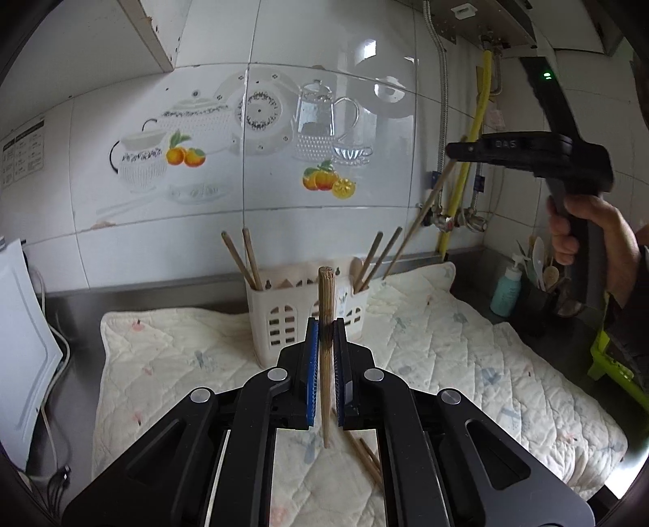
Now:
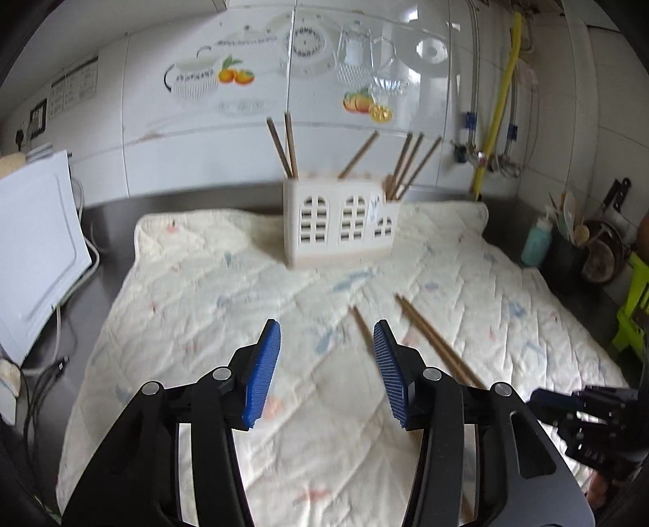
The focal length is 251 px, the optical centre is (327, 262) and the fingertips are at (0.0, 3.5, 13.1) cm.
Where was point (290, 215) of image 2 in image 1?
[257, 322]
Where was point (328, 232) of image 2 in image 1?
[297, 334]
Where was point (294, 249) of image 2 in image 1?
[265, 352]
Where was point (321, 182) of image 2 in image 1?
[286, 290]
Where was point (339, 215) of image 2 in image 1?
[308, 317]
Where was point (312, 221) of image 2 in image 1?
[281, 327]
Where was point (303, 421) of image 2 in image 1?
[306, 523]
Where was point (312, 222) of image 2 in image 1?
[280, 328]
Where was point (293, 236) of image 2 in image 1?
[263, 342]
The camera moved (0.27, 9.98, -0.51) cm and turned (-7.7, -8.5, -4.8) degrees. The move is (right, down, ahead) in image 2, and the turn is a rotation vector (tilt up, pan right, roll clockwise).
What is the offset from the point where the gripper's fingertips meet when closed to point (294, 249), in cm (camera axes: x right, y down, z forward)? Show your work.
In image 1: (265, 352)
Lens distortion: too large to triangulate
Estimated depth: about 37.9 cm
Right of the camera = (x - centre x) * depth / focal length = (294 - 327) * 37.9 / 251 = -5.0 cm
Down from the camera = (y - centre y) * depth / focal length = (249 - 262) * 37.9 / 251 = -2.0 cm
Offset = (right, down, depth) - fingertips = (-5.0, -2.0, 37.9) - (0.0, 3.5, 13.1) = (-5.0, -5.5, 24.8) cm
Is that point where the fingertips would close? no
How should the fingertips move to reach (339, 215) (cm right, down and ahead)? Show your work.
In image 1: (308, 317)
Lens distortion: small
Without the rotation = (308, 317) rotated by (7.7, 8.5, 4.8) degrees = (342, 282)
Shift in y = 282 - 215 = 67 px
Pixels from centre = 282 - 262 = 20 px
Depth = (focal length * move down - pixels from centre * move ahead) / shift = (251 * 9.98 - 20 * (-0.51)) / 67 = (2504.98 - (-10.2)) / 67 = 2515.18 / 67 = 37.5 cm
Right of the camera: about 1.8 cm
Down from the camera: about -7.2 cm
Offset = (right, down, depth) - fingertips = (1.8, -7.2, 37.5) - (0.0, 3.5, 13.1) = (1.8, -10.7, 24.4) cm
Is that point where the fingertips would close? no
